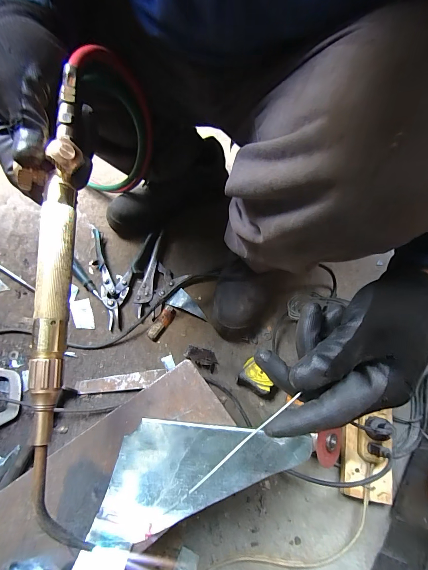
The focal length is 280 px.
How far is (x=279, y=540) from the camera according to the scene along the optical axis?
43.9 centimetres

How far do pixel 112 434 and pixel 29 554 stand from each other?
0.392 feet

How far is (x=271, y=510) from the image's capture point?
1.501 ft

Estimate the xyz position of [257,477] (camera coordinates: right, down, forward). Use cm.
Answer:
(4.2, 19.4, 26.5)

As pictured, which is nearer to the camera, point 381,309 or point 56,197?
point 381,309

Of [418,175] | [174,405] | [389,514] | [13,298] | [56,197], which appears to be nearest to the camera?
[418,175]

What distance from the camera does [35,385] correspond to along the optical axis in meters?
0.20

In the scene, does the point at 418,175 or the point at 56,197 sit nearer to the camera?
the point at 418,175

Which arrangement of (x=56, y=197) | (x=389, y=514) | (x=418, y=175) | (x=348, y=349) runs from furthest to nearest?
(x=389, y=514)
(x=56, y=197)
(x=348, y=349)
(x=418, y=175)

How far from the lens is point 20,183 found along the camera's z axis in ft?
0.82

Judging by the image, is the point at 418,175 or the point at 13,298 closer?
the point at 418,175

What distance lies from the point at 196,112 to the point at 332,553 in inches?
28.96

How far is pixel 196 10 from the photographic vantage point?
10.11 inches

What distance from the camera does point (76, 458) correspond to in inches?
10.26

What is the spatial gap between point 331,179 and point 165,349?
45.8cm

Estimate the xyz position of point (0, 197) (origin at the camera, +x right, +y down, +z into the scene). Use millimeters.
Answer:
(-543, -215, 718)

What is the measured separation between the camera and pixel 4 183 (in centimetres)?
73.5

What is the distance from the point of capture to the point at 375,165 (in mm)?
174

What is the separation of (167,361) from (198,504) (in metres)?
0.31

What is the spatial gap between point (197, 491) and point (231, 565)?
12.17 inches

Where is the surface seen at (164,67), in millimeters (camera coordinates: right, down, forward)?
(-64, -267, 384)

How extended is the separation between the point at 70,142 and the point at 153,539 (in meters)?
0.35

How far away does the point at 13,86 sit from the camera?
0.796 feet
